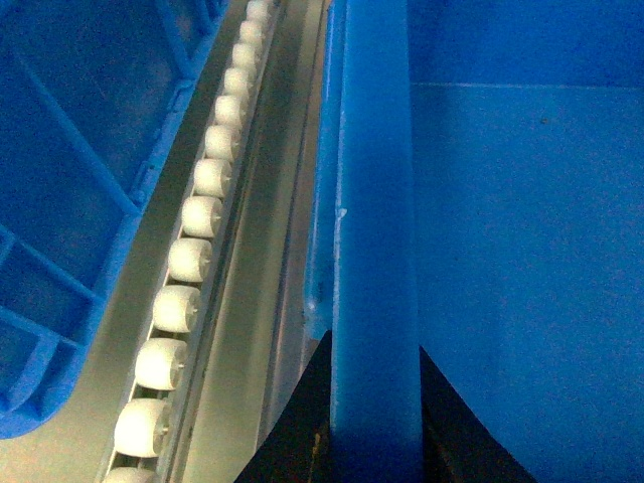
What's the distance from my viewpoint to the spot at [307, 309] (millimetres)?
93 millimetres

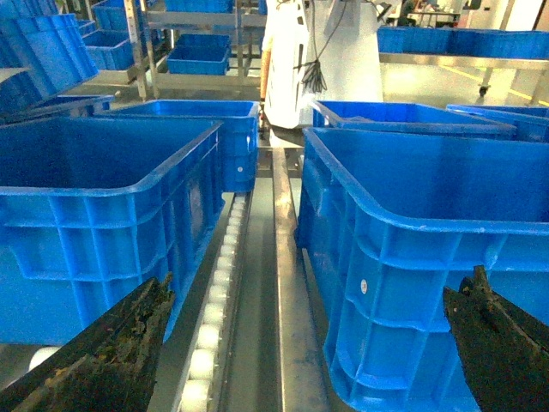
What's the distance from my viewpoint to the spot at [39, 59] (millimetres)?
774 millimetres

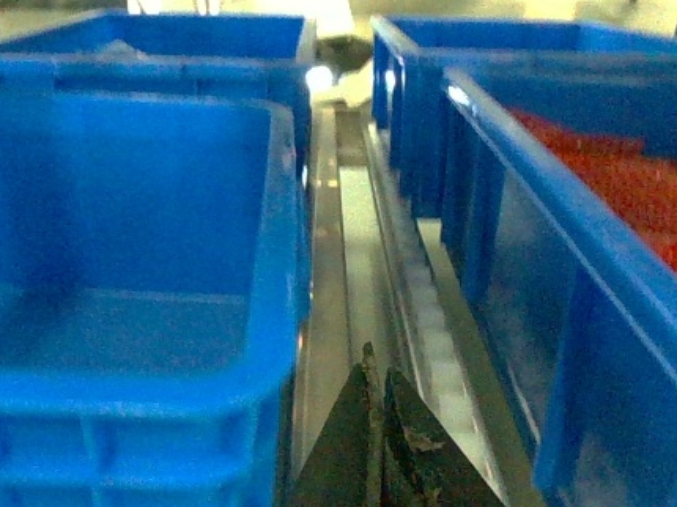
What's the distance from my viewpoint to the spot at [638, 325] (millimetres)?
206 millimetres

